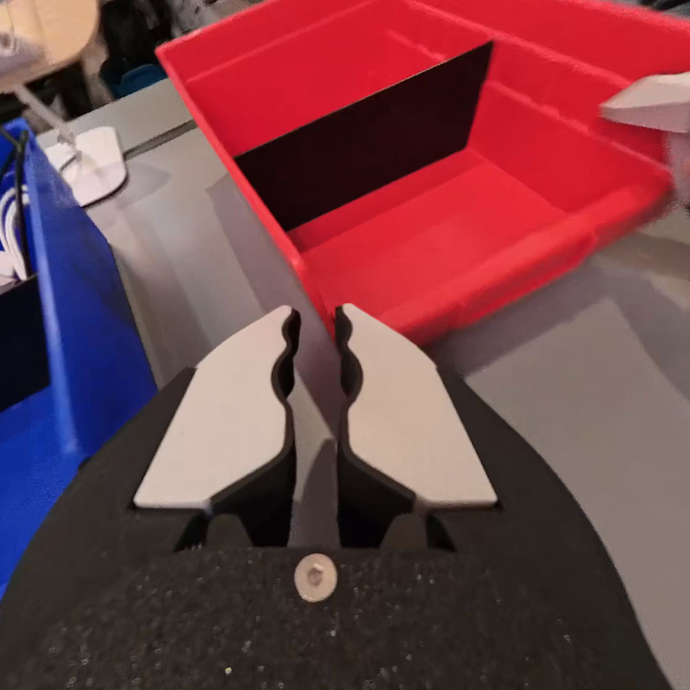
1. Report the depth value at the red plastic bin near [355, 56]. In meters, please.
0.321
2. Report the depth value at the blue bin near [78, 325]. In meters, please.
0.146
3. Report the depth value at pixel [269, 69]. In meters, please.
0.291
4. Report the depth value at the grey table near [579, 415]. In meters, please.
0.186
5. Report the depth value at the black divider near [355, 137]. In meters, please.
0.237
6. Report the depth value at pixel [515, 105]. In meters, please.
0.247
